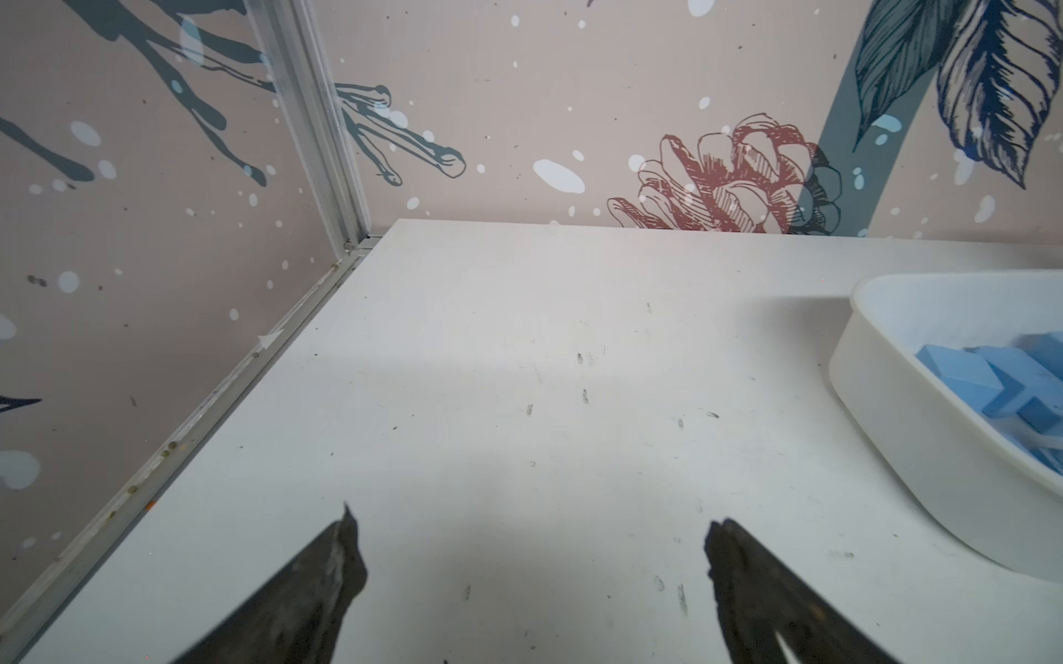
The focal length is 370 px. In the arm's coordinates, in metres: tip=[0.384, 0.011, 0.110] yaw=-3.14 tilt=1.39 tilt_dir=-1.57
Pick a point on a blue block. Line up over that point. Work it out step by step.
Blue block: pixel (965, 372)
Spot straight below the gripper: (530, 657)
Error right in the picture ≈ 0.265 m
Error up in the picture ≈ 0.119 m
Picture right, in the arm's axes = (cos(yaw), sin(yaw)) = (cos(-3.14), sin(-3.14)) = (-1.000, -0.002)
Picture up, in the arm's axes = (-sin(yaw), cos(yaw)) = (0.002, -1.000)
Move = error right × picture right + error up × picture up = 0.265 × (-1.000, -0.002) + 0.119 × (0.002, -1.000) = (-0.265, -0.120) m
Target = tip + move = (0.384, 0.011) + (-0.265, -0.120) = (0.119, -0.109) m
Length of the move = √((-0.265)² + (-0.120)²) = 0.291 m
Already lined up (within 0.02 m)? 0.291 ≥ 0.02, so no
